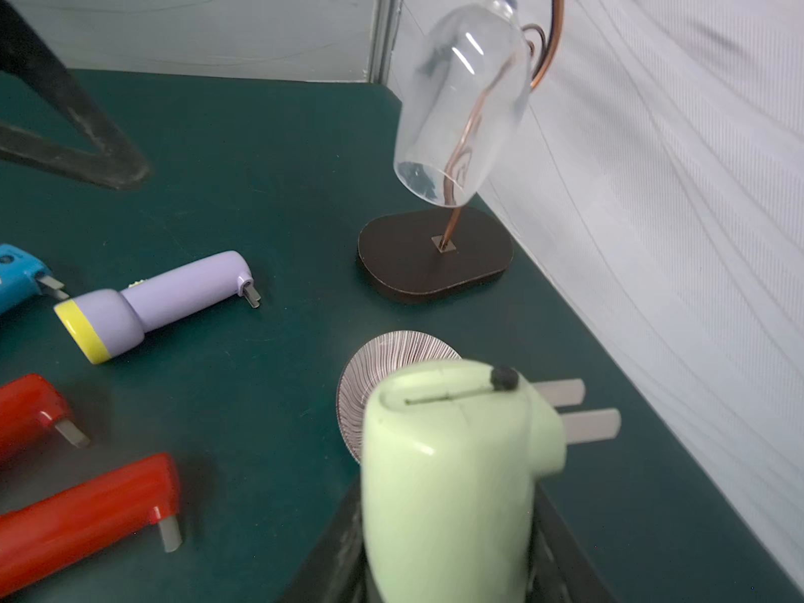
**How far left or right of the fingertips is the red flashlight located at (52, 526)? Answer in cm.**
left by 22.3

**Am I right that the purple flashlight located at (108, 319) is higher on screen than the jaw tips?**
yes

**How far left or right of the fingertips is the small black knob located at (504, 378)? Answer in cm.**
right by 1.4

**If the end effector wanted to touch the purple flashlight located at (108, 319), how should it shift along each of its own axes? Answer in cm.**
left by 25.3 / down by 4.2 / forward by 15.7

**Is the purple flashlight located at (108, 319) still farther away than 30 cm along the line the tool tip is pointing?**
no

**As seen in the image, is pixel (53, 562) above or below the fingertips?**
below

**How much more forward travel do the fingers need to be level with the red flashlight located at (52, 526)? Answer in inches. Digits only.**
2.1

